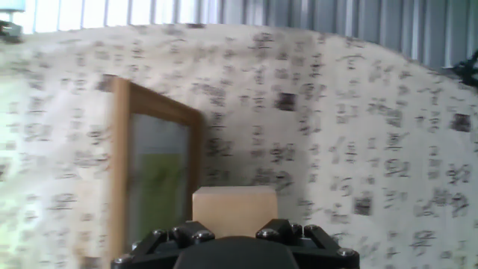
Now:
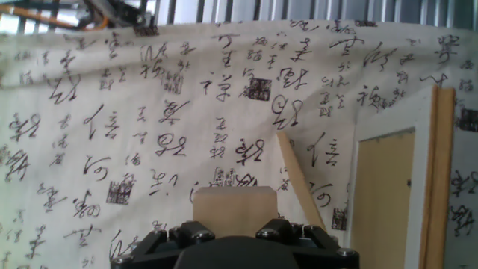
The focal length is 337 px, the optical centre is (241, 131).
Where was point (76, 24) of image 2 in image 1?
out of view
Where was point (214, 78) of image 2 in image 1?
[72, 76]
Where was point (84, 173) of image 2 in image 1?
out of view
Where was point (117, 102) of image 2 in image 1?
out of view
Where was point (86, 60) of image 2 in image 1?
out of view
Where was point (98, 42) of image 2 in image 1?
out of view
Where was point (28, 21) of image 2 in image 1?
out of view
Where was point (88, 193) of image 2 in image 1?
out of view
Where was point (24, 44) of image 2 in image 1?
out of view
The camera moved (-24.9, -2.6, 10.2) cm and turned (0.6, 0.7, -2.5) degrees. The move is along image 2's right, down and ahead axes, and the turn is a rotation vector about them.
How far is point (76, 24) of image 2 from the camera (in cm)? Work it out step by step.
Same point in image 1: out of view, so can't triangulate
Depth by eye ≈ 46.1 cm
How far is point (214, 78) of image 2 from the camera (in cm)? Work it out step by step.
Same point in image 1: (72, 76)
Lens distortion: small
With the camera's turn undone = (72, 76) rotated by (-0.6, -0.7, 2.5) degrees = (70, 72)
Parallax in x = 70 − 214 = -144 px
Pixels from centre = 70 − 241 = -171 px
Depth = (focal length × move right − pixels from centre × move ahead) ÷ parallax = (337 × (-24.9) − (-171) × 10.2) ÷ (-144) = (-8391.3 − (-1744.2)) ÷ (-144) = -6647.1 ÷ (-144) = 46.2 cm
